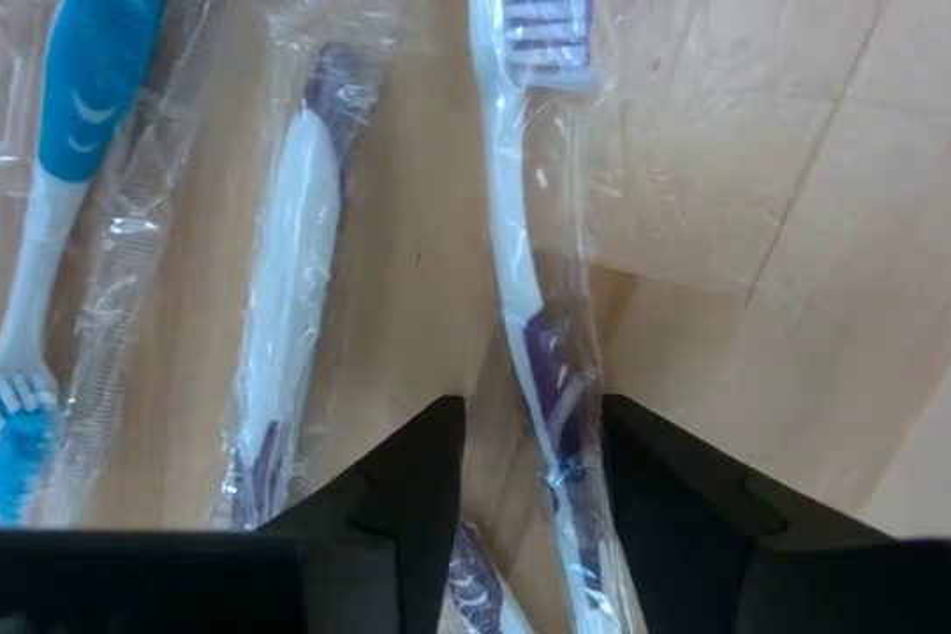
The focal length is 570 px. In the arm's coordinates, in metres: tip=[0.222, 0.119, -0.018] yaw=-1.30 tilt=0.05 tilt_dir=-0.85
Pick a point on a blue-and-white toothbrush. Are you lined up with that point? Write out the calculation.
Blue-and-white toothbrush: pixel (57, 229)
Where the gripper would land: (530, 416)
Error right in the picture ≈ -0.076 m
Error up in the picture ≈ 0.038 m
Picture right, in the arm's axes = (cos(yaw), sin(yaw)) = (cos(-1.30), sin(-1.30)) = (0.267, -0.964)
Picture up, in the arm's axes = (-sin(yaw), cos(yaw)) = (0.964, 0.267)
Move = error right × picture right + error up × picture up = -0.076 × (0.267, -0.964) + 0.038 × (0.964, 0.267) = (0.016, 0.083) m
Goal = tip + move = (0.222, 0.119) + (0.016, 0.083) = (0.238, 0.202) m
Length of the move = √(0.016² + 0.083²) = 0.085 m
Lined up (within 0.02 m)? 0.085 ≥ 0.02, so no
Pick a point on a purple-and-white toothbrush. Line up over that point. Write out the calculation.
Purple-and-white toothbrush: pixel (534, 302)
Where the gripper would land: (530, 416)
Error right in the picture ≈ -0.001 m
Error up in the picture ≈ 0.026 m
Picture right, in the arm's axes = (cos(yaw), sin(yaw)) = (cos(-1.30), sin(-1.30)) = (0.267, -0.964)
Picture up, in the arm's axes = (-sin(yaw), cos(yaw)) = (0.964, 0.267)
Move = error right × picture right + error up × picture up = -0.001 × (0.267, -0.964) + 0.026 × (0.964, 0.267) = (0.025, 0.008) m
Goal = tip + move = (0.222, 0.119) + (0.025, 0.008) = (0.247, 0.127) m
Length of the move = √(0.025² + 0.008²) = 0.026 m
Already lined up (within 0.02 m)? 0.026 ≥ 0.02, so no
